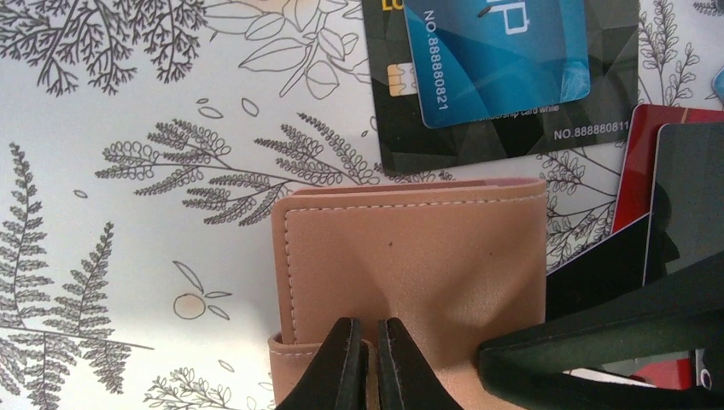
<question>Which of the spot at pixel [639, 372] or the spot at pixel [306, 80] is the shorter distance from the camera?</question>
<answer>The spot at pixel [306, 80] is closer.</answer>
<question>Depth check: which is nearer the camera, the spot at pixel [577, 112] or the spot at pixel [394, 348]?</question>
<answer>The spot at pixel [394, 348], it seems.</answer>
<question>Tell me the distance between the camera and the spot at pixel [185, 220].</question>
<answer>Its depth is about 10.0 cm.</answer>
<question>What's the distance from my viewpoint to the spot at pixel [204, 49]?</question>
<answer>9.4 cm from the camera.</answer>
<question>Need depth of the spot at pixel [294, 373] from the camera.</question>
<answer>9.9 cm, roughly.</answer>
